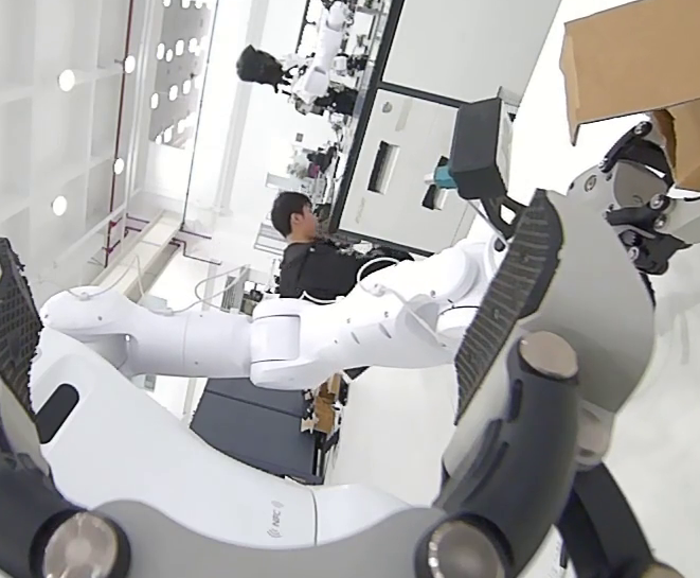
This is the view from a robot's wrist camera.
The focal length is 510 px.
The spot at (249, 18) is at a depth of 5.89 meters.
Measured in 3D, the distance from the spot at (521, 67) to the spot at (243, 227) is 5.61 meters.
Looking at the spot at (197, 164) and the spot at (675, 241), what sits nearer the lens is the spot at (675, 241).
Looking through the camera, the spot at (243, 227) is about 6.35 meters away.
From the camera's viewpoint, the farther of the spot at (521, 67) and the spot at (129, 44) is the spot at (129, 44).
